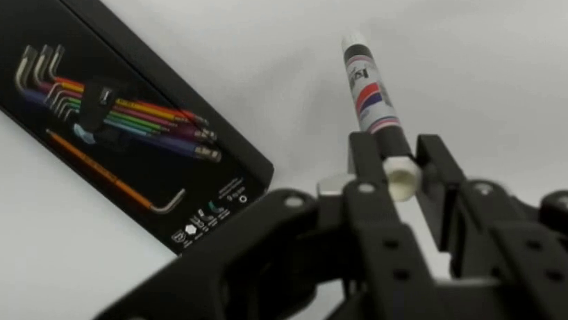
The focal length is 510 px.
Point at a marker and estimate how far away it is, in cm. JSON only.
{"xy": [379, 122], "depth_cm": 18.2}
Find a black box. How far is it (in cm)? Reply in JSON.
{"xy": [9, 19], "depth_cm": 31.7}
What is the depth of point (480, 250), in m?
0.11
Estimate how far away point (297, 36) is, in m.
0.35
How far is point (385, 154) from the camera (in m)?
0.16
